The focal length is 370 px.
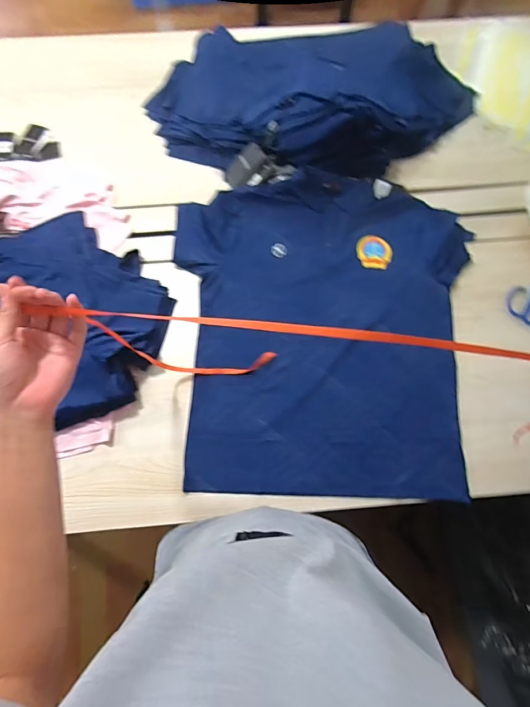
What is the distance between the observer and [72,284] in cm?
71.8

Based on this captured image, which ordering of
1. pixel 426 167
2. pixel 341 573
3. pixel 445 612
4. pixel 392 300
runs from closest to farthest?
pixel 341 573 < pixel 392 300 < pixel 426 167 < pixel 445 612

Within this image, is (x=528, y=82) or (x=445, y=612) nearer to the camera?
(x=528, y=82)

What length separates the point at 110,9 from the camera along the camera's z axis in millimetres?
1909

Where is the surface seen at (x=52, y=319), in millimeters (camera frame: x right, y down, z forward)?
(-221, -35, 390)

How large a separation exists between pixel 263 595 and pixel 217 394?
430mm

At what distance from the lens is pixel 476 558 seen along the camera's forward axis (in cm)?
120.8

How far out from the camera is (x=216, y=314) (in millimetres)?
784

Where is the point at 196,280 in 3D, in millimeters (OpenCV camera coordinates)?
(-147, -157, 802)

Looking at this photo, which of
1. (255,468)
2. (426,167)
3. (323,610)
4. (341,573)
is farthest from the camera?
(426,167)

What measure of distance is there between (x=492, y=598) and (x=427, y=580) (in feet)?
0.634

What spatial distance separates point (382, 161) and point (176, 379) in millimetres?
662

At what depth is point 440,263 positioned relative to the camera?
0.807 meters

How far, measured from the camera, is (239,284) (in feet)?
2.606

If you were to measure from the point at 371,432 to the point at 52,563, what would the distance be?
55.1cm

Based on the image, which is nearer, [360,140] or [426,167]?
[360,140]

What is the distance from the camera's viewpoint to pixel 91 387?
66.5cm

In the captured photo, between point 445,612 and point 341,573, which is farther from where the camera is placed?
point 445,612

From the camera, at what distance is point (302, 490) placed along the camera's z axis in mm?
700

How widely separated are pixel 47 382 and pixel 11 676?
246 mm

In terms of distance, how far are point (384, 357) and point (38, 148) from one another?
2.981ft

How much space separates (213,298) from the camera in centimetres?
78.8

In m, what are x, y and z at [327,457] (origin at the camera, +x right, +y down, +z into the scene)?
(0.118, 0.198, 0.715)
